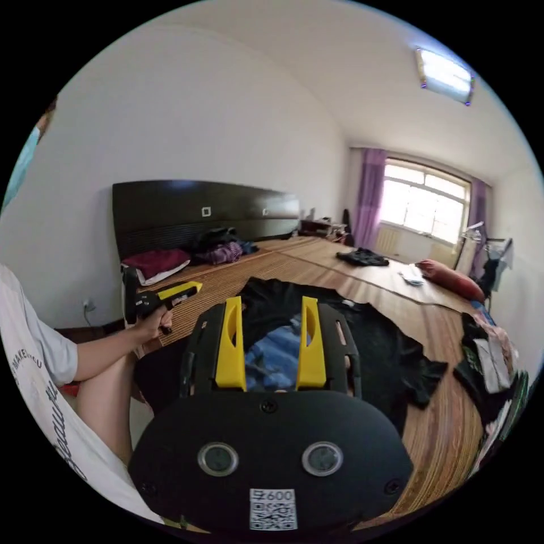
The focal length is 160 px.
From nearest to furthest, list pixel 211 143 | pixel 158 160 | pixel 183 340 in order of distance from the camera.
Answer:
1. pixel 183 340
2. pixel 158 160
3. pixel 211 143

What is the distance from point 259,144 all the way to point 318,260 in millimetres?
1675

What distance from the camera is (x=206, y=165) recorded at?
1266mm

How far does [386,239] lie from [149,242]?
5.472 metres

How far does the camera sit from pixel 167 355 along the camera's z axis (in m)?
0.423

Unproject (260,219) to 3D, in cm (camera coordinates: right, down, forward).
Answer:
(-13.1, -75.1, 195.5)

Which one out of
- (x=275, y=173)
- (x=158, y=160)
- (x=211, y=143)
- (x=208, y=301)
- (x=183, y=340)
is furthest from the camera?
(x=275, y=173)

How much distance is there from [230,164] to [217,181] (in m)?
0.265

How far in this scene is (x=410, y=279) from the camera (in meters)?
1.125

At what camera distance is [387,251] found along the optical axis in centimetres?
406.4

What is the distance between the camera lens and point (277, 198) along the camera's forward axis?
207.9cm

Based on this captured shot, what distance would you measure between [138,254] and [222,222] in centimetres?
88.5

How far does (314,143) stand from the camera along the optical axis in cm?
238.7

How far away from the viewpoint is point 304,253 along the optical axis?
60.04 inches

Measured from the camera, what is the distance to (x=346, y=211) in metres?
4.387

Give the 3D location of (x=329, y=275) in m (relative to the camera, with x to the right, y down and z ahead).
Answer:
(0.425, -0.024, 1.102)

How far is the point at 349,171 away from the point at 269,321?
547.3 cm

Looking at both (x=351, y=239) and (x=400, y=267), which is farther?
(x=351, y=239)

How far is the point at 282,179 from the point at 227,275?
1890 millimetres

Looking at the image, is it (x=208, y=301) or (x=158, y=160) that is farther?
(x=158, y=160)

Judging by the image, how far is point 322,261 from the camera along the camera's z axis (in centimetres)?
134.9

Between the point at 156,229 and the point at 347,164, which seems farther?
the point at 347,164

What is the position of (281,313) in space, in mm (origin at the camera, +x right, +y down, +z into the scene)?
(50, 156, 696)
